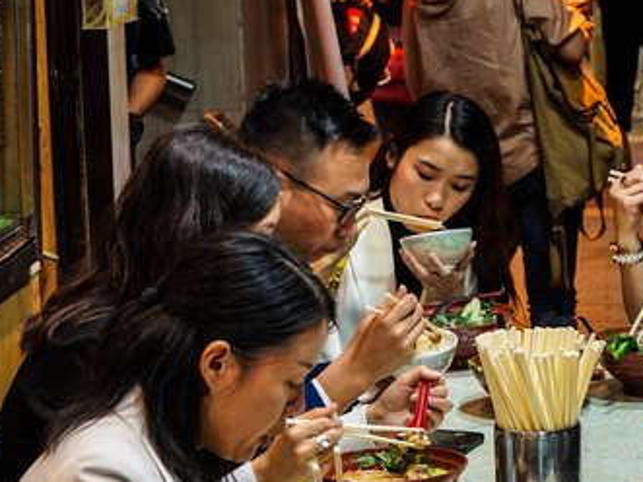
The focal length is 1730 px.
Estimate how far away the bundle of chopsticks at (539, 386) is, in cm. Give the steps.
Opposite edges: (476, 349), (603, 349)
Physical size ≈ 21.4 cm
Size in pixels = 603 - 476 = 127 px
Depth = focal length * physical size / size in pixels = 1730 * 21.4 / 127 = 291.5 cm
